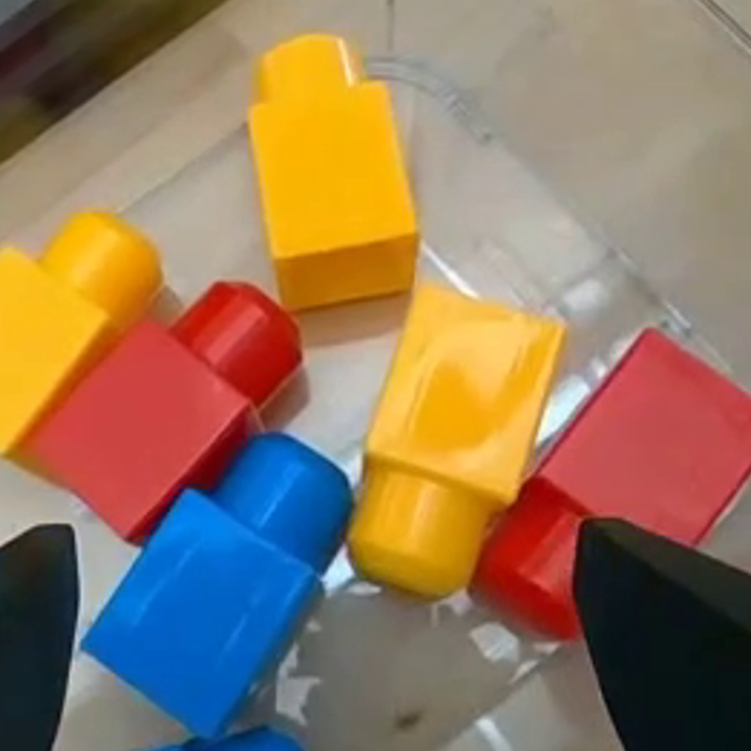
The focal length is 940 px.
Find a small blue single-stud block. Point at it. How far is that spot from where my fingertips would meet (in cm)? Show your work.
Where the fingertips would meet: pixel (324, 581), depth: about 11.0 cm
Small blue single-stud block: pixel (194, 625), depth: about 17.8 cm
Ahead = object depth - fingertip depth = 17.8 - 11.0 = 6.8 cm
Right of the fingertips: about -1.8 cm
Down from the fingertips: about 2.1 cm
Distance = sqrt(ahead^2 + right^2 + down^2) = sqrt(6.8^2 + (-1.8)^2 + 2.1^2) = 7.3 cm
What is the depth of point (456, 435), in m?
0.18
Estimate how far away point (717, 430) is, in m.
0.18
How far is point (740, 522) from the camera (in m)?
0.21
